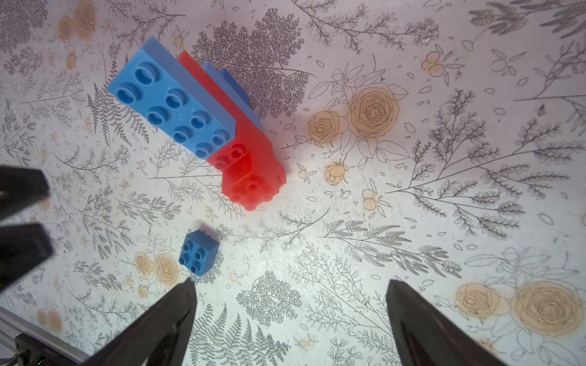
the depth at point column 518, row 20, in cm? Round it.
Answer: I'd say 14cm.
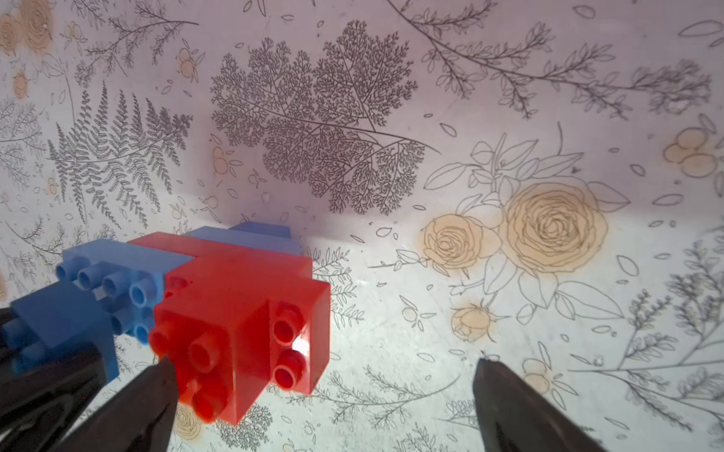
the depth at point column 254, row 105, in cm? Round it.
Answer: I'd say 17cm.
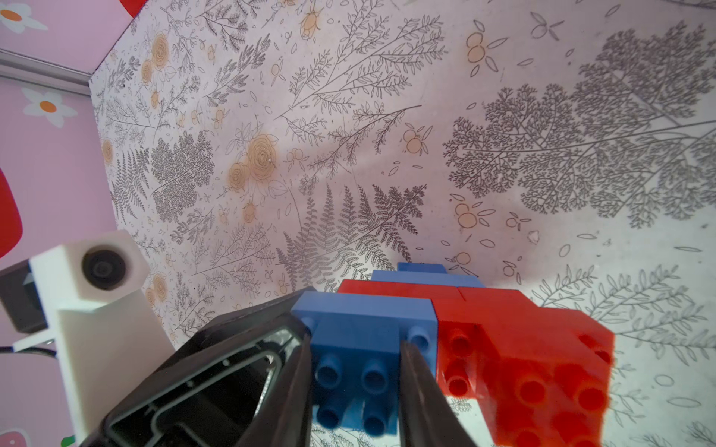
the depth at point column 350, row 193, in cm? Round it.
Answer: I'd say 20cm.
